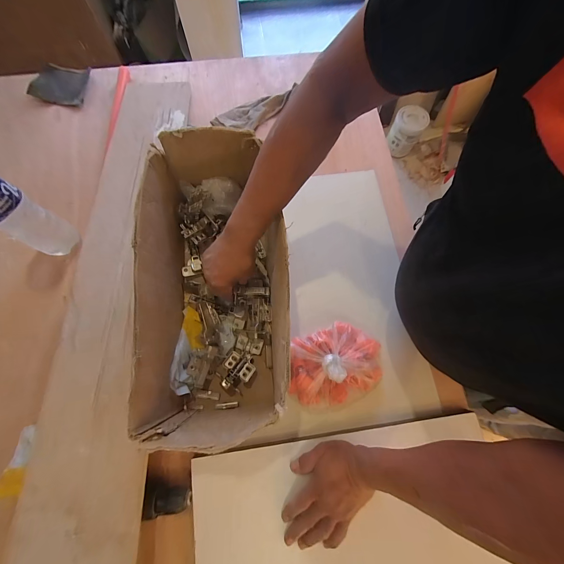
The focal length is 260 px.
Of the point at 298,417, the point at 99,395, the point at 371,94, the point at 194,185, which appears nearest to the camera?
the point at 371,94

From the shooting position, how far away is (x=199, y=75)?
0.71m

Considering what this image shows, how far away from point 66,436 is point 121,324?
0.569 feet

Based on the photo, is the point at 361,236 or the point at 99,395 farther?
the point at 361,236

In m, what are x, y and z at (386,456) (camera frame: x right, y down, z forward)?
(0.145, 0.244, 0.365)

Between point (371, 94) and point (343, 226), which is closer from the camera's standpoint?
point (371, 94)

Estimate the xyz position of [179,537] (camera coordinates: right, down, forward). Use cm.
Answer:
(-17.3, 43.2, 44.1)

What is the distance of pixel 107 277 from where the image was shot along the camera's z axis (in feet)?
1.55

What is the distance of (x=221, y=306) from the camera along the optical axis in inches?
19.97

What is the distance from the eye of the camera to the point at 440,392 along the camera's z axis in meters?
0.49

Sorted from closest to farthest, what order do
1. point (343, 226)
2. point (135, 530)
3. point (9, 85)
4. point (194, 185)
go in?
1. point (135, 530)
2. point (194, 185)
3. point (343, 226)
4. point (9, 85)

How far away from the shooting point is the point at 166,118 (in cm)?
62.2

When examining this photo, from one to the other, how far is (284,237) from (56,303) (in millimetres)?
510

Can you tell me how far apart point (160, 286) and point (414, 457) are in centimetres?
43.0

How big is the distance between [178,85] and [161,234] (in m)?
0.47

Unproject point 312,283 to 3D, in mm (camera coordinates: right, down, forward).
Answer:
(65, 4, 558)

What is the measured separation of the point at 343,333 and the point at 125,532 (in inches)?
16.62

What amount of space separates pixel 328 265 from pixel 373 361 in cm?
21.4

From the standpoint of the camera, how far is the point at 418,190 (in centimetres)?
151.0

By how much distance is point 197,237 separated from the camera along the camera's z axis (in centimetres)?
53.9

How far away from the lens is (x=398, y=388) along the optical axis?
499 mm

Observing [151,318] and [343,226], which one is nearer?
[151,318]

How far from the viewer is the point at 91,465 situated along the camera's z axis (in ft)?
1.22
